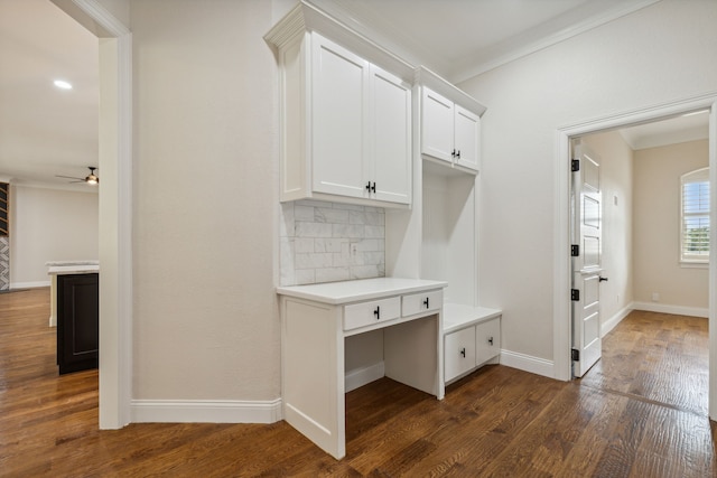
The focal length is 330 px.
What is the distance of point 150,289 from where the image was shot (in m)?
2.16

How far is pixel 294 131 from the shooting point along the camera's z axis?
2.13 m

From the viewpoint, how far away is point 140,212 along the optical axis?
2164 mm

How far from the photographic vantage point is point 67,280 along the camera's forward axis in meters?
3.02

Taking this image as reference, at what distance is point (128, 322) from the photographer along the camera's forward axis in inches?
83.6

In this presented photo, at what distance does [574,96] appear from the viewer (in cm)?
280

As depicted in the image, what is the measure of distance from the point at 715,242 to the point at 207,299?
3.30 meters

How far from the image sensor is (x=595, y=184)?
10.8ft

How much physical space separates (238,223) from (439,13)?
2.34 m

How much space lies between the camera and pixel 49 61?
3.08 meters

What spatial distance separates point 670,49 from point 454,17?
1.55 metres

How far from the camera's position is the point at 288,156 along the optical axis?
7.14 ft

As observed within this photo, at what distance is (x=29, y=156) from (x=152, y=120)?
6.26 meters

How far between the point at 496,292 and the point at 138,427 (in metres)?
3.03

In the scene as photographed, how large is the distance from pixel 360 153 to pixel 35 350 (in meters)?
4.05

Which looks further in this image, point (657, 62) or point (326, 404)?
point (657, 62)

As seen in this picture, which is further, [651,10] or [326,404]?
[651,10]

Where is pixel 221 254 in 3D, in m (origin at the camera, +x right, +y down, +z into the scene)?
(-0.88, 0.10, 2.15)

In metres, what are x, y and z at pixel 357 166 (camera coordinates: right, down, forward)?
(0.00, -0.49, 2.26)

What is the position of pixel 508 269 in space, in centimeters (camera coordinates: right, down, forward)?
(142, 29, 318)
